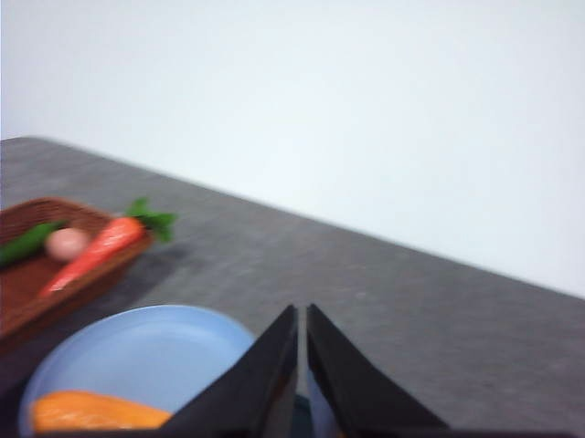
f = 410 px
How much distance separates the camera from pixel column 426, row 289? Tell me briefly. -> Pixel column 426, row 289 lies at roughly 61.8 centimeters from the camera.
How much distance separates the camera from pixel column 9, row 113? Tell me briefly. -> Pixel column 9, row 113 lies at roughly 97.1 centimeters from the camera.
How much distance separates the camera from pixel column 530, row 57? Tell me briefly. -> Pixel column 530, row 57 lies at roughly 56.1 centimeters from the camera.
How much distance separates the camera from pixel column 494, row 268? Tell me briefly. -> Pixel column 494, row 268 lies at roughly 69.3 centimeters from the camera.
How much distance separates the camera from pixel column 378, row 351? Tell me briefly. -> Pixel column 378, row 351 lies at roughly 48.5 centimeters from the camera.
